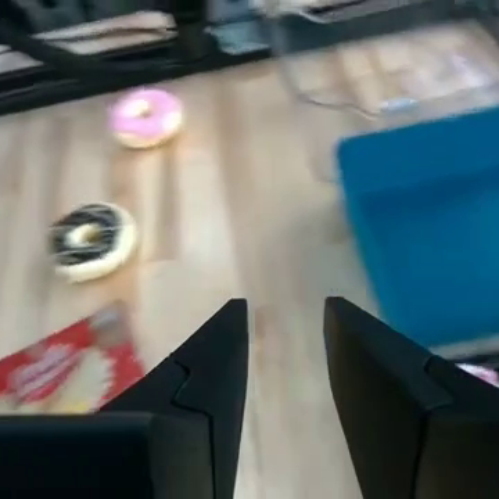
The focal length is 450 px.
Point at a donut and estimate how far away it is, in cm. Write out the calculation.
Pixel: (149, 111)
Endpoints: (110, 118), (182, 118)
Size in the image = 182 - 110 = 72 px
True size ≈ 8.3 cm
Distance from the camera = focal length × true size / size in the image = 450 × 8.3 / 72 = 51.9 cm
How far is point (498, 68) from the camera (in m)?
0.521
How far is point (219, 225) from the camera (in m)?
0.447
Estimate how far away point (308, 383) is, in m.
0.350
